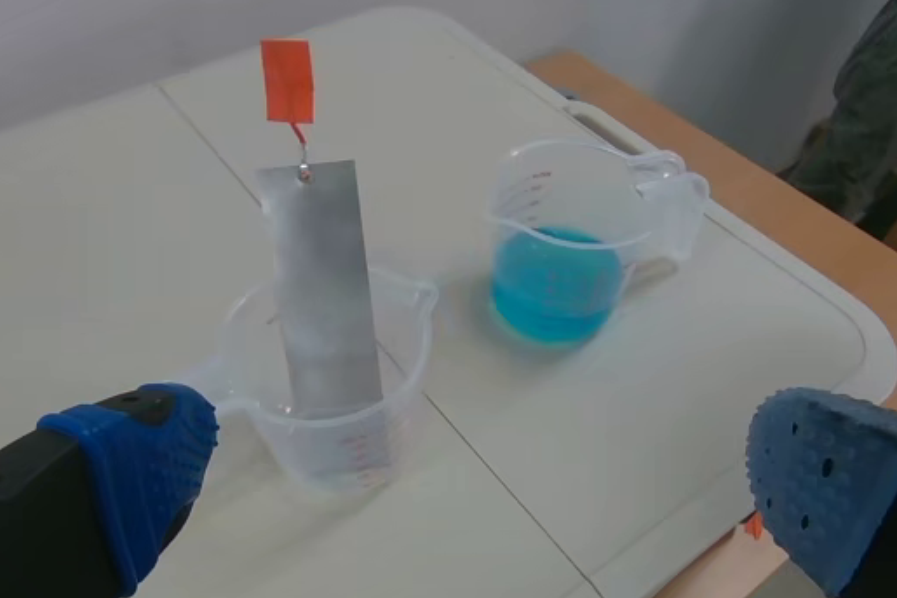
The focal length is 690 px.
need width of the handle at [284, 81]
2.1 cm

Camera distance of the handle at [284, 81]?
28.8 cm

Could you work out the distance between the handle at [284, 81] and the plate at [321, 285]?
8.8 cm

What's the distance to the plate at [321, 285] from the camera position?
31.9 cm

